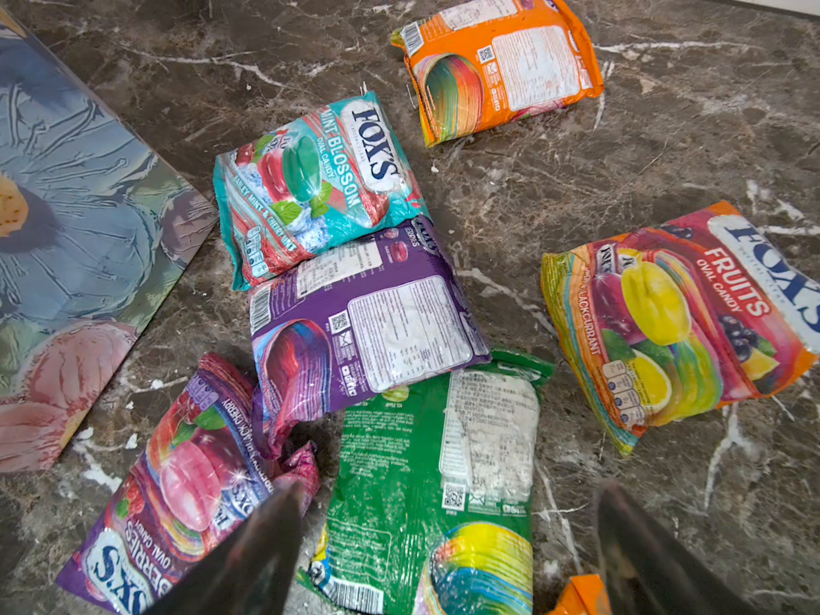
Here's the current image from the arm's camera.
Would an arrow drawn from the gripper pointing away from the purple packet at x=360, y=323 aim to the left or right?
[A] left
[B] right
B

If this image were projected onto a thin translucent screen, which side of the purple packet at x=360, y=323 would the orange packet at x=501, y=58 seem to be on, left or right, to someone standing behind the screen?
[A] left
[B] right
A

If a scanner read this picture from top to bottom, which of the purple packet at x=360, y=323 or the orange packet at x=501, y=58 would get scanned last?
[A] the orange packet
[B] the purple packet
B

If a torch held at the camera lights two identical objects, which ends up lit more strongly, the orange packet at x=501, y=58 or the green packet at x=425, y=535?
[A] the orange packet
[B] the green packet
B

